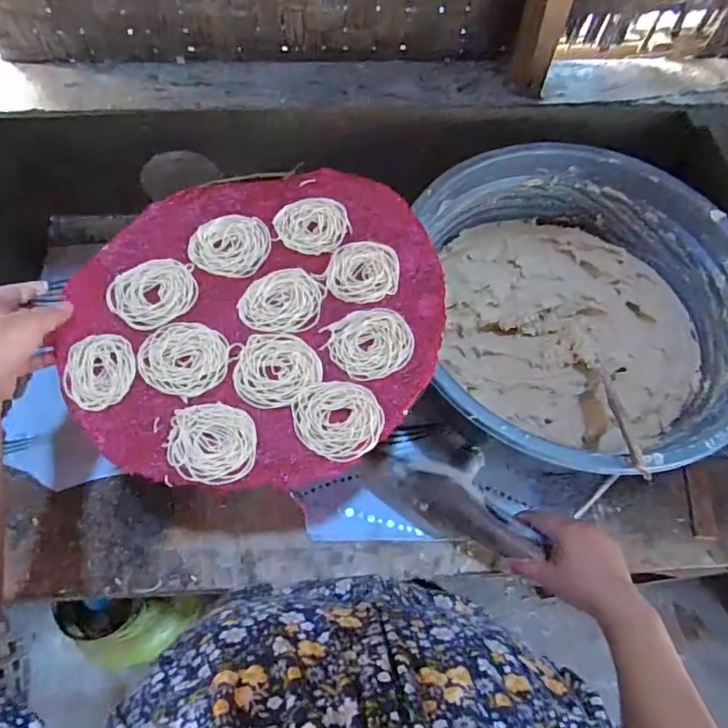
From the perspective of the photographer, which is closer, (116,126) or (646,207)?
(646,207)

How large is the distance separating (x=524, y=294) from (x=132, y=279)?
464mm

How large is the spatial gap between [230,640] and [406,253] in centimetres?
38.3

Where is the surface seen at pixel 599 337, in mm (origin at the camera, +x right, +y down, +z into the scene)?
(280, -32, 633)

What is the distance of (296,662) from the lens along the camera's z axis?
0.976 feet

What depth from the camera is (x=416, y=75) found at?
0.81 meters

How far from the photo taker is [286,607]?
34.9cm

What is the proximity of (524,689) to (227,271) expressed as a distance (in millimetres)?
428

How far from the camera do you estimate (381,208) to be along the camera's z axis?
22.21 inches

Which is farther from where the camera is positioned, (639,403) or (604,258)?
(604,258)

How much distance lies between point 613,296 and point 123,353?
59.3 cm

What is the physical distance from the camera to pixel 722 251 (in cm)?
62.5

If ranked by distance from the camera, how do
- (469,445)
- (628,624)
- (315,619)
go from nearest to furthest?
(315,619)
(628,624)
(469,445)

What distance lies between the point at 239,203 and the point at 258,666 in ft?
1.46

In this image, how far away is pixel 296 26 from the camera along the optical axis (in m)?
0.79

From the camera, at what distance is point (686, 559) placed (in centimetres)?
62.1

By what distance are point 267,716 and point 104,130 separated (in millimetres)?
769

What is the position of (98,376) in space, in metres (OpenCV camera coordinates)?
(-0.234, 0.011, 0.468)

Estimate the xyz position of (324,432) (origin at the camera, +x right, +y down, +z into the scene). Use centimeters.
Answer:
(-3.4, 5.9, 45.8)

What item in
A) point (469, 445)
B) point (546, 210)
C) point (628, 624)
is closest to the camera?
point (628, 624)

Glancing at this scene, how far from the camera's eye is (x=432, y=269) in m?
0.54

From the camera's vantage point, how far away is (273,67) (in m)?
0.83
